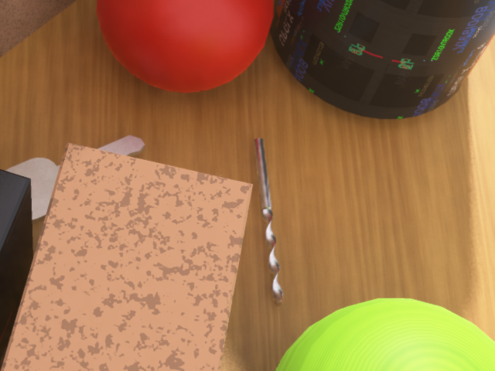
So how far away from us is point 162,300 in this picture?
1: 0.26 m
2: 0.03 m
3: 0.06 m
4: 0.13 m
1
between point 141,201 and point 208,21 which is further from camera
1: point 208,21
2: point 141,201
1
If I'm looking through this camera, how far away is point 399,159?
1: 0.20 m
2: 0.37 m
2
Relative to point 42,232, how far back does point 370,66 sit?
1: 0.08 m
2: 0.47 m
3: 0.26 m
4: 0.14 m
1
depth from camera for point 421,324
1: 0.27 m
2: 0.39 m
1
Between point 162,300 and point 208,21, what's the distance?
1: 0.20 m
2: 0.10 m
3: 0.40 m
2
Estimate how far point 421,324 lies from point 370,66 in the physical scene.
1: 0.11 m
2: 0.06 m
1
